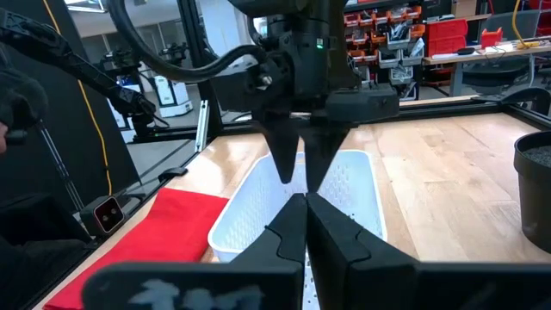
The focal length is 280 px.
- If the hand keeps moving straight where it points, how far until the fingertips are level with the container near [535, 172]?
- Close to 13.5 cm.
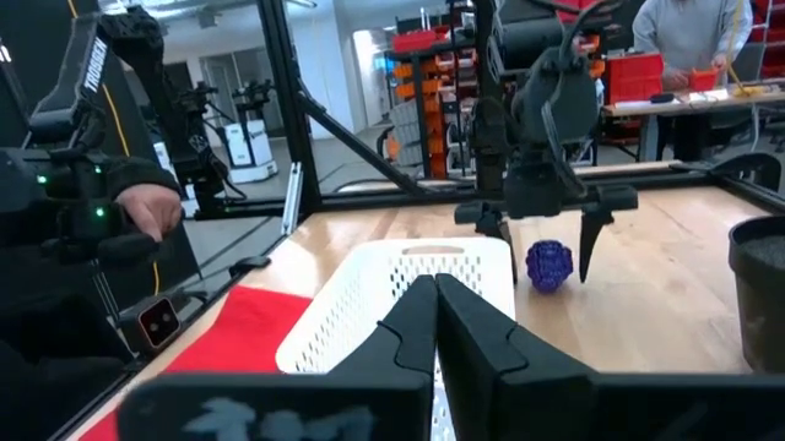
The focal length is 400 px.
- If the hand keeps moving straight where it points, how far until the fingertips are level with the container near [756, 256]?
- Close to 13.8 cm.
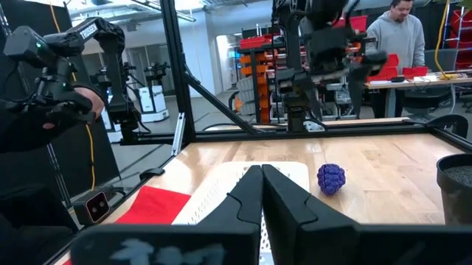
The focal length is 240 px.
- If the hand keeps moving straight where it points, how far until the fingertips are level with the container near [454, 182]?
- Close to 12.9 cm.
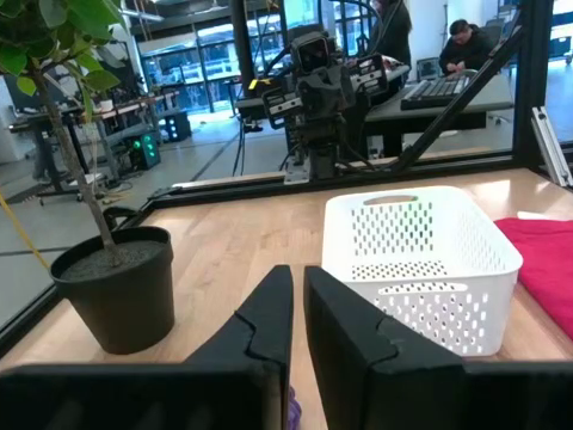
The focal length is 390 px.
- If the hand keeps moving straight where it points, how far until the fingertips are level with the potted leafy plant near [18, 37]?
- Close to 19.1 cm.
